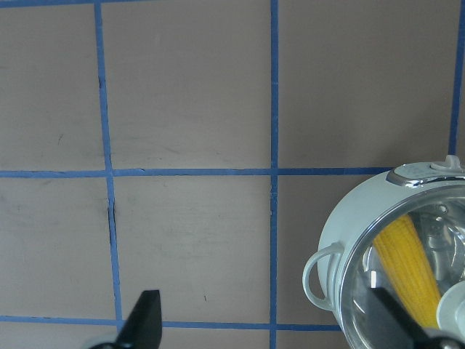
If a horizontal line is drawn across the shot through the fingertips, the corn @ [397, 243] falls above it.
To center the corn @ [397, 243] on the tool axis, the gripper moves 6.8 inches to the right and 1.7 inches down.
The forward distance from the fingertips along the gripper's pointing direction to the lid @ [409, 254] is 8.5 inches.
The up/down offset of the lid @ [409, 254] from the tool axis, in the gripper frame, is 2.2 inches down.
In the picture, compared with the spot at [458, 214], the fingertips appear lower.
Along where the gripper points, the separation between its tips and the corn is 8.5 inches.
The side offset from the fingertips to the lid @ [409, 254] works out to 7.3 inches to the right.
